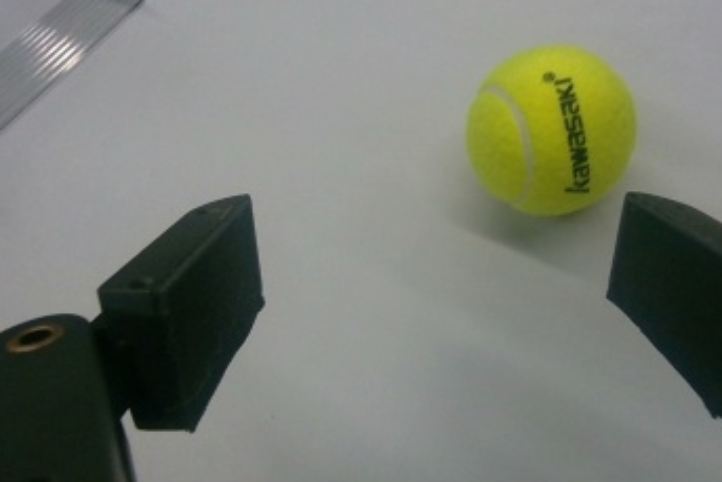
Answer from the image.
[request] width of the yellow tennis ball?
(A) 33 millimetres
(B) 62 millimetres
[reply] B
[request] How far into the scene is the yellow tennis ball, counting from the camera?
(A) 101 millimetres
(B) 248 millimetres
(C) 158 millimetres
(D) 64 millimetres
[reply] C
